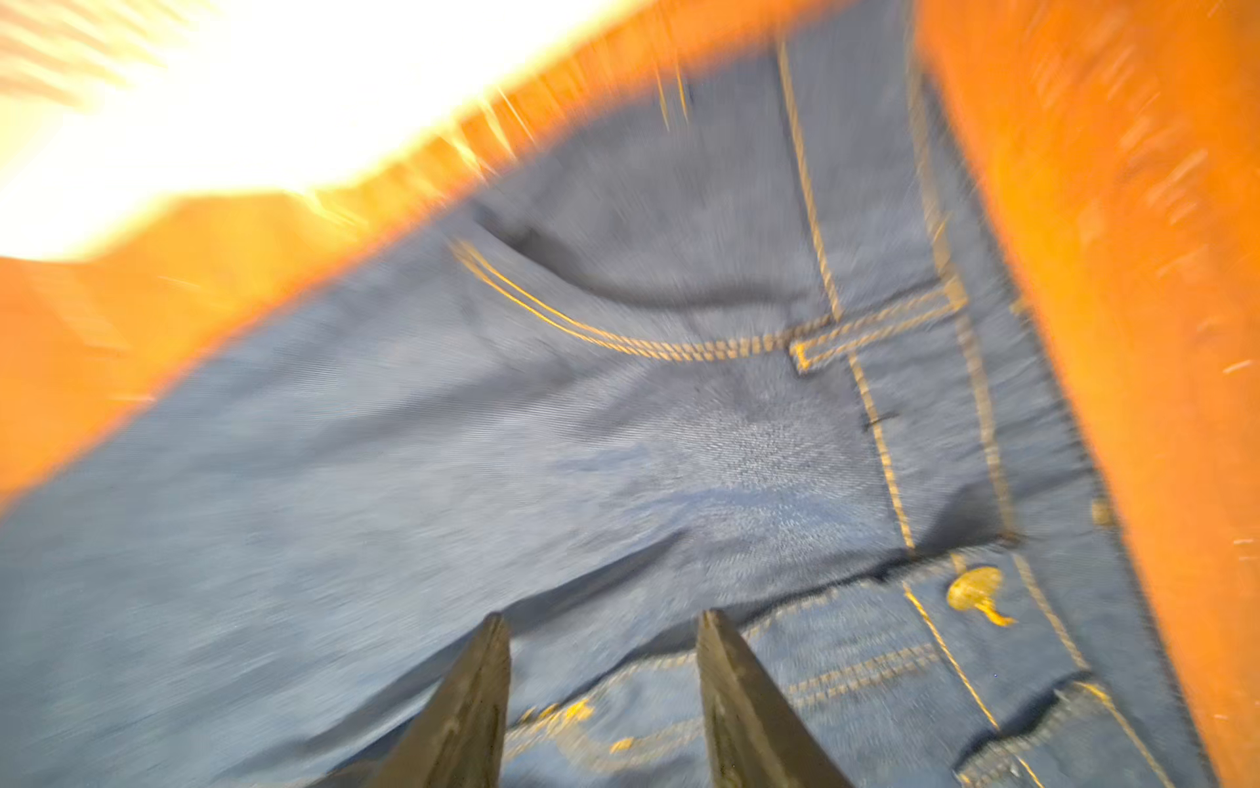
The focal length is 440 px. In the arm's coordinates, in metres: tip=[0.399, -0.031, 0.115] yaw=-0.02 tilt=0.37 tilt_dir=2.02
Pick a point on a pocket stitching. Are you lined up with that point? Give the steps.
Pocket stitching: pixel (613, 339)
Going straight down, the gripper lands at: (645, 480)
Gap right in the image ≈ -0.014 m
Gap up in the image ≈ 0.056 m
Image right, in the arm's axes = (cos(yaw), sin(yaw)) = (cos(-0.02), sin(-0.02)) = (1.000, -0.020)
Image up, in the arm's axes = (-sin(yaw), cos(yaw)) = (0.020, 1.000)
Move = gap right × image right + gap up × image up = -0.014 × (1.000, -0.020) + 0.056 × (0.020, 1.000) = (-0.013, 0.056) m
Goal = tip + move = (0.399, -0.031) + (-0.013, 0.056) = (0.386, 0.025) m
Distance to move = √((-0.013)² + 0.056²) = 0.057 m
Lined up (within 0.02 m)? 0.057 ≥ 0.02, so no
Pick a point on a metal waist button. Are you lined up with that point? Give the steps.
Metal waist button: pixel (976, 589)
Going straight down, the gripper lands at: (645, 480)
Gap right in the image ≈ 0.132 m
Gap up in the image ≈ -0.035 m
Image right, in the arm's axes = (cos(yaw), sin(yaw)) = (cos(-0.02), sin(-0.02)) = (1.000, -0.020)
Image up, in the arm's axes = (-sin(yaw), cos(yaw)) = (0.020, 1.000)
Move = gap right × image right + gap up × image up = 0.132 × (1.000, -0.020) + (-0.035) × (0.020, 1.000) = (0.131, -0.038) m
Goal = tip + move = (0.399, -0.031) + (0.131, -0.038) = (0.530, -0.069) m
Distance to move = √(0.131² + (-0.038)²) = 0.136 m
Lined up (within 0.02 m)? 0.136 ≥ 0.02, so no
